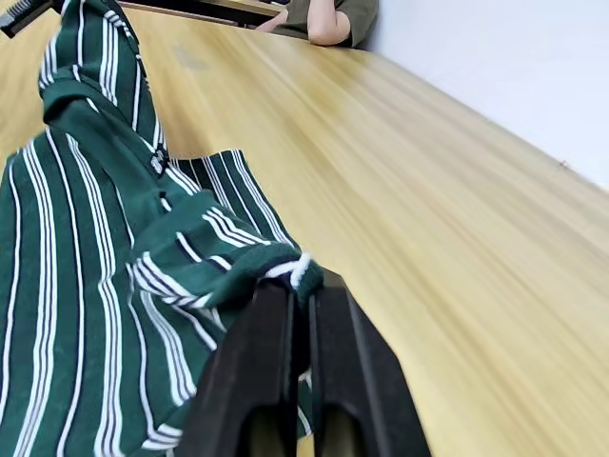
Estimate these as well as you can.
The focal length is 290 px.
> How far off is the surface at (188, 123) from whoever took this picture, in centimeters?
38.6 cm
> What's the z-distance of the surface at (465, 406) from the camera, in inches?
7.9 in
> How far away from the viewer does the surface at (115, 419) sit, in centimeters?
14.8 cm
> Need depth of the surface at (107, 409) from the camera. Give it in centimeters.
15.0 cm
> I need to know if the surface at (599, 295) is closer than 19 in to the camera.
yes
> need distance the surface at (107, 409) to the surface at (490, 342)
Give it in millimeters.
276 mm
